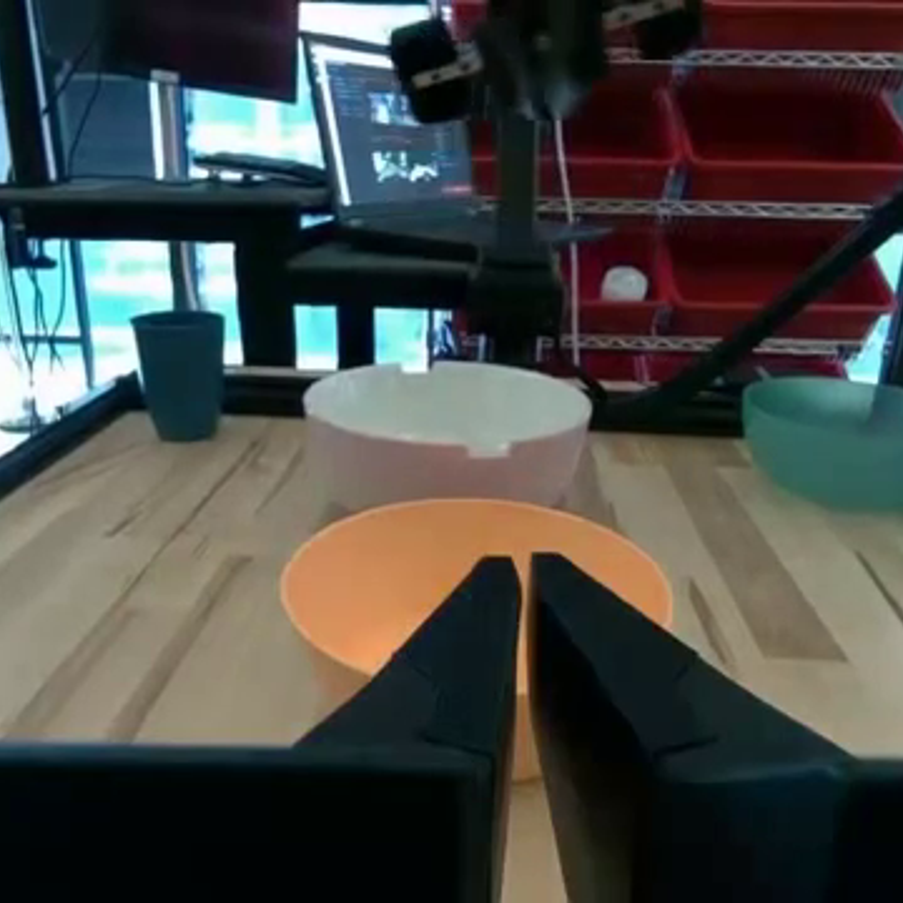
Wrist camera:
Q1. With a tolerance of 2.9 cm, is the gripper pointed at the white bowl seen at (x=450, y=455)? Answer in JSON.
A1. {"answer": false}

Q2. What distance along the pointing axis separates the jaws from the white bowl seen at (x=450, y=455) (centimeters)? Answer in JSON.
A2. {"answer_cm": 24.7}

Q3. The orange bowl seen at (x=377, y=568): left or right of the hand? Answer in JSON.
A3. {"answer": "left"}

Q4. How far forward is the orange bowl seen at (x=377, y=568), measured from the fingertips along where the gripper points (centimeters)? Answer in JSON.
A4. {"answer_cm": 24.8}

